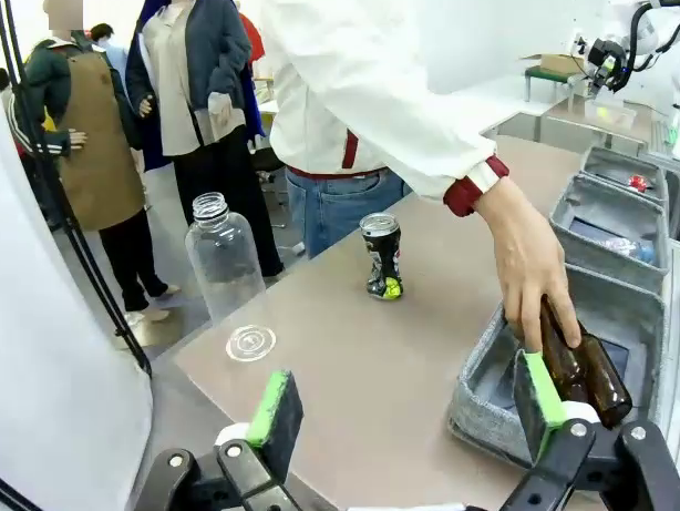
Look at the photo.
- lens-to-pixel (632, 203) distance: 0.672m
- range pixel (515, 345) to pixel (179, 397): 1.441m
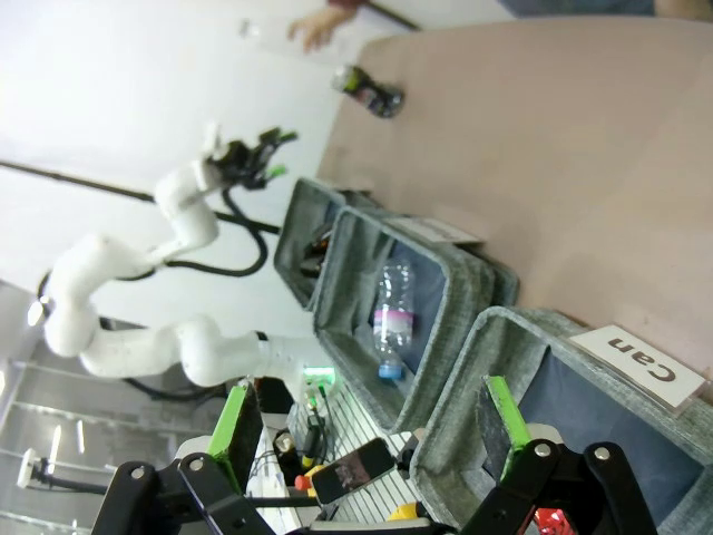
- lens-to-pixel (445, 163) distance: 0.584m
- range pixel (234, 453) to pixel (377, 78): 0.891m
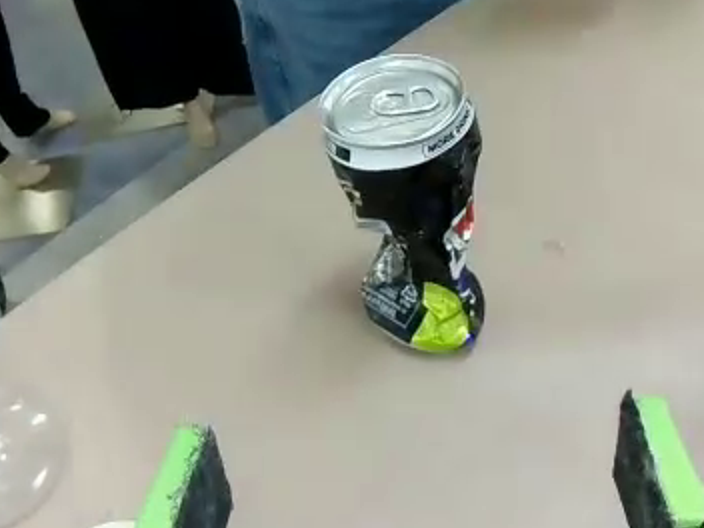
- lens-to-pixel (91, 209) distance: 1.682m
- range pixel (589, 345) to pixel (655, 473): 0.224m
